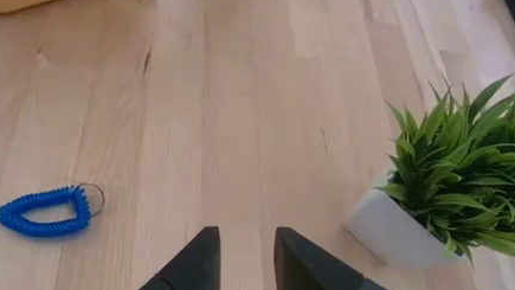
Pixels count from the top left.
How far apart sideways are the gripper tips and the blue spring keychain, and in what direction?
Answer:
From here, 0.106 meters to the left.
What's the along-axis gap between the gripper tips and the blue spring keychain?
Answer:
0.148 meters more.
